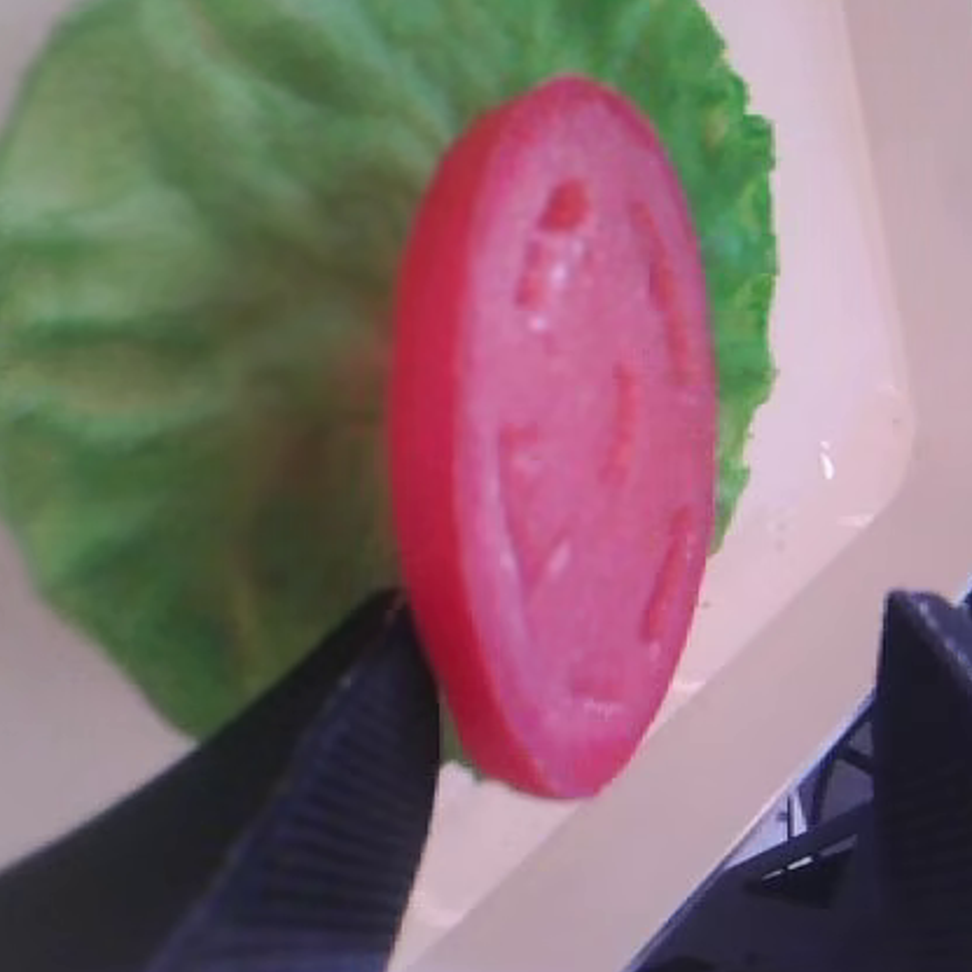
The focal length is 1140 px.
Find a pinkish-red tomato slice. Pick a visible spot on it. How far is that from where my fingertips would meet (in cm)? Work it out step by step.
Where the fingertips would meet: pixel (662, 636), depth ≈ 12.1 cm
Pinkish-red tomato slice: pixel (552, 377), depth ≈ 11.3 cm
Ahead = object depth − fingertip depth = 11.3 − 12.1 = -0.8 cm
Right of the fingertips ≈ -1.1 cm
Down from the fingertips ≈ -2.7 cm
Straight-line distance = √(ahead² + right² + down²) = √((-0.8)² + (-1.1)² + (-2.7)²) = 3.0 cm
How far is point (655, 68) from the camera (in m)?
0.16
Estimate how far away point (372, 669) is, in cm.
9.7
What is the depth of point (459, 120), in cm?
14.0
